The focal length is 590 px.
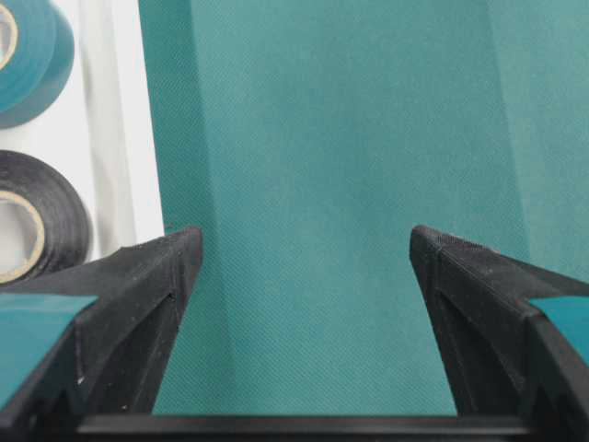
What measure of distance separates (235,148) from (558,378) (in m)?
0.191

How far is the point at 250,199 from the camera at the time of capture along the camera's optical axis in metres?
0.254

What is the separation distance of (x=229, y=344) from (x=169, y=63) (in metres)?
0.128

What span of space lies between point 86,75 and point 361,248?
5.77 inches

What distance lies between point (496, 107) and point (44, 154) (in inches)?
7.88

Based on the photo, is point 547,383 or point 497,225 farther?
point 497,225

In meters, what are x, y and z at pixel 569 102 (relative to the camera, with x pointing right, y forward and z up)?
(0.121, 0.248, 0.049)

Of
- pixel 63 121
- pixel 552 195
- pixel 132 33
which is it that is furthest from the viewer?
pixel 63 121

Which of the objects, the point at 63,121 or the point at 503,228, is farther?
the point at 63,121

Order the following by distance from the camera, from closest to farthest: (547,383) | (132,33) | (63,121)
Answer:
(547,383)
(132,33)
(63,121)

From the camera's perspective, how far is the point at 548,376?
0.086 metres

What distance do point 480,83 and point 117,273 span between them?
0.191 m

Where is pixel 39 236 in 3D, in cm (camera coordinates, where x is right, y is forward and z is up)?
(-9.9, 23.4, -0.8)

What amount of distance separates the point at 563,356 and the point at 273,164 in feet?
0.594

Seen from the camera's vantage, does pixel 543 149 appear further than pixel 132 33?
Yes

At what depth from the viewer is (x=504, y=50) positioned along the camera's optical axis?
0.253 meters

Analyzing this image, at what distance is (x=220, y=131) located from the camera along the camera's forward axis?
25.9cm

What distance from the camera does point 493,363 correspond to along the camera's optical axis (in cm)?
12.5

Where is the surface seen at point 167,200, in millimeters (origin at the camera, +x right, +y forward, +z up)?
(-52, 257, 7)

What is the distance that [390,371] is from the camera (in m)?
0.241

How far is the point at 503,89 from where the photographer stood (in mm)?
251

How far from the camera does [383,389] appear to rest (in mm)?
240

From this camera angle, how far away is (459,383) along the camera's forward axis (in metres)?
0.127
